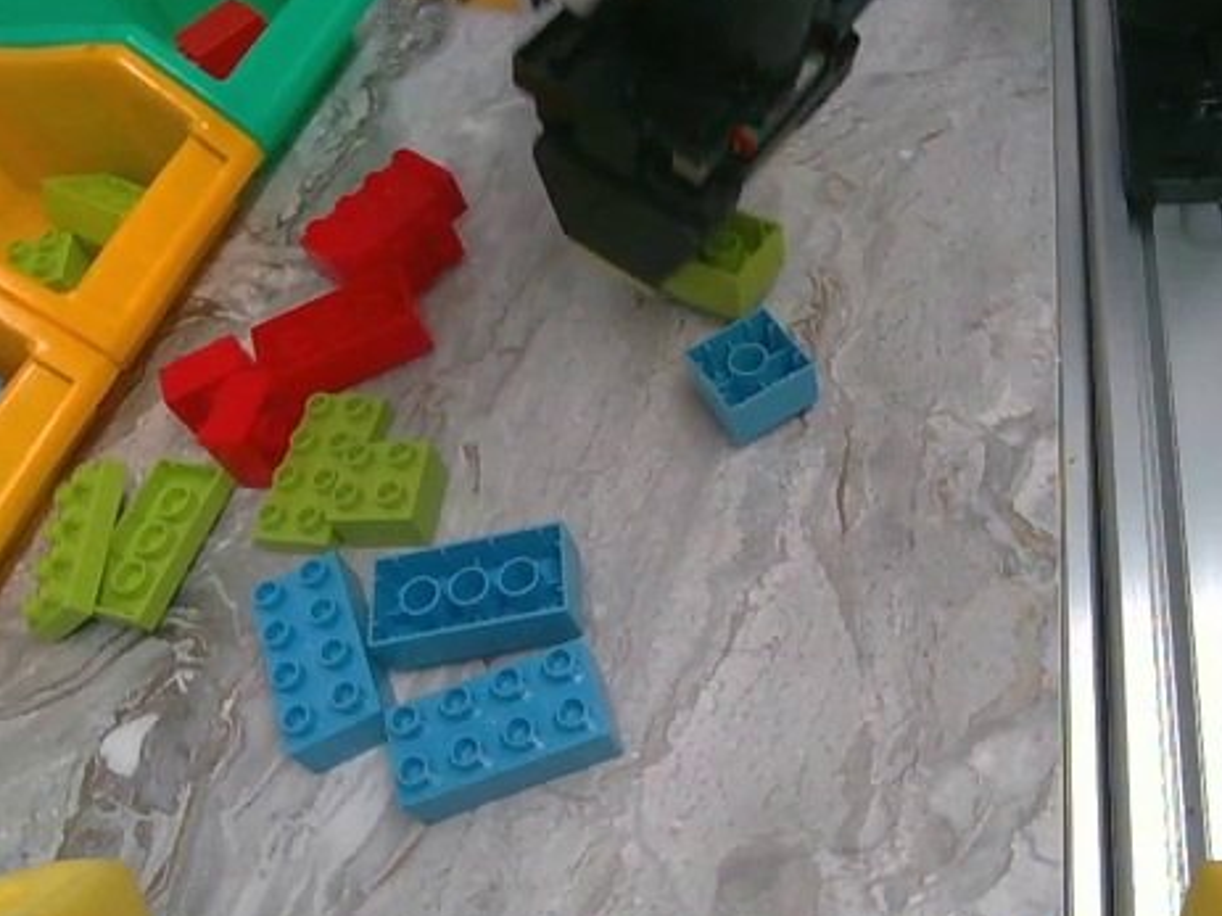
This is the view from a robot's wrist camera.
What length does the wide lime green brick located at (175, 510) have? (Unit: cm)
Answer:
6.5 cm
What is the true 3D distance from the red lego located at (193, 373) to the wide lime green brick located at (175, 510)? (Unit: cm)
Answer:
5.2 cm
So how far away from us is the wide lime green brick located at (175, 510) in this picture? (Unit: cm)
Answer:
37.6 cm
